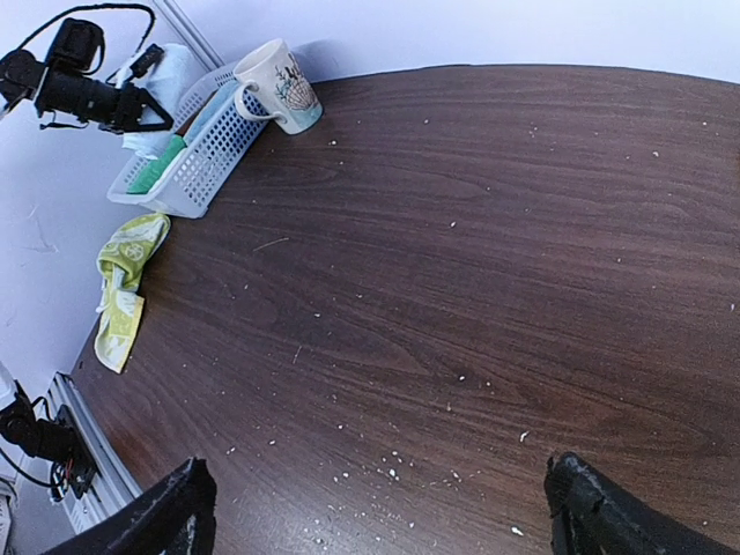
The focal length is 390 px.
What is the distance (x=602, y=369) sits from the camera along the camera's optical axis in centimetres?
24.6

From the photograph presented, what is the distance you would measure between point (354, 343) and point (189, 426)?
219 mm

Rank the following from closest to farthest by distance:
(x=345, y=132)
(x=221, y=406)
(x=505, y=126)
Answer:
1. (x=221, y=406)
2. (x=505, y=126)
3. (x=345, y=132)

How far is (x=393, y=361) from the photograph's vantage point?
32.4cm

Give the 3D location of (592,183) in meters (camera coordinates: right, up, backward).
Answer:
(0.206, 0.087, -0.326)

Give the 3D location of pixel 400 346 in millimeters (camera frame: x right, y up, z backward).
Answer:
(21, -60, -328)

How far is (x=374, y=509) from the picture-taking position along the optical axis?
263mm

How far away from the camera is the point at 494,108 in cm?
43.5

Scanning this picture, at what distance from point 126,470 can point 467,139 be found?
58.6cm

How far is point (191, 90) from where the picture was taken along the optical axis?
27.86 inches

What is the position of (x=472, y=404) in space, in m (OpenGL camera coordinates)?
(0.072, -0.097, -0.278)

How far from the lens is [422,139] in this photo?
456 millimetres

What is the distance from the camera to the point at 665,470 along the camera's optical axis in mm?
190

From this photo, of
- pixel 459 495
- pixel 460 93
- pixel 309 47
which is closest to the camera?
pixel 459 495

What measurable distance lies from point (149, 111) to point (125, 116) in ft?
0.145

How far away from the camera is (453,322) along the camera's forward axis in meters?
0.319

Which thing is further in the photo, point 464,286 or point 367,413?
point 464,286

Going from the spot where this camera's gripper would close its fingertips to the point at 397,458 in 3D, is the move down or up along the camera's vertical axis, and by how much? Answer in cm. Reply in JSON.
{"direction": "down", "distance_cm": 8.6}

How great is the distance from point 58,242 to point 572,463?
81.4 centimetres

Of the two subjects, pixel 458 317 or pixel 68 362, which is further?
pixel 68 362

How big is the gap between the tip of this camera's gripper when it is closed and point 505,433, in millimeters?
196

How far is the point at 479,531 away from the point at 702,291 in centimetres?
24.7

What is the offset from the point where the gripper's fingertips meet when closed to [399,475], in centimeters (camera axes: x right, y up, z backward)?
(1.6, -9.8, -17.9)

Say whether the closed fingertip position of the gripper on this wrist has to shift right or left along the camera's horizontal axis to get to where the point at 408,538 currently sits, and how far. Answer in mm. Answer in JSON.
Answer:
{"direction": "right", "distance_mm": 22}

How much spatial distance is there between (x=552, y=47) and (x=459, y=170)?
234 millimetres

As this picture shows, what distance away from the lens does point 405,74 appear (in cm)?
56.0

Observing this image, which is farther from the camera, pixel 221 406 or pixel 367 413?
pixel 221 406
